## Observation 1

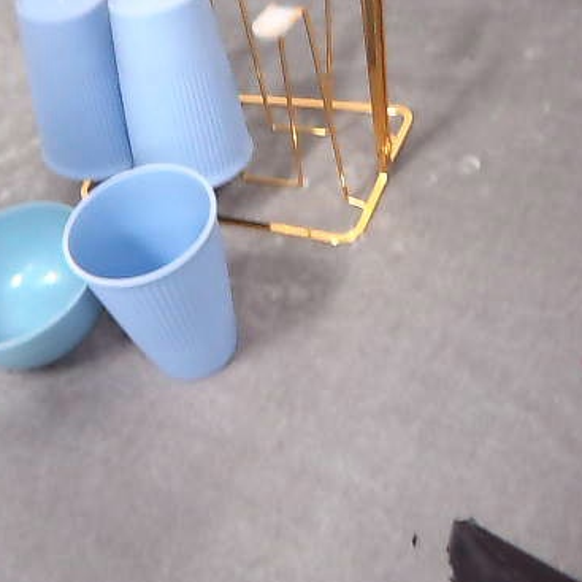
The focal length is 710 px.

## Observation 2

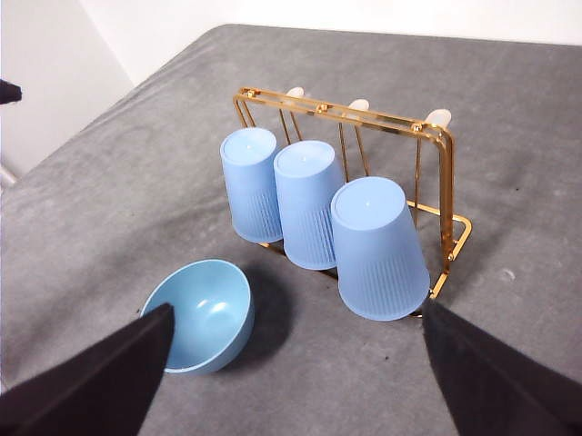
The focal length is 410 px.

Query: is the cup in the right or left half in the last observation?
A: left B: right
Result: B: right
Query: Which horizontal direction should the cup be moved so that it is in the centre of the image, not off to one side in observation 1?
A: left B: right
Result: B: right
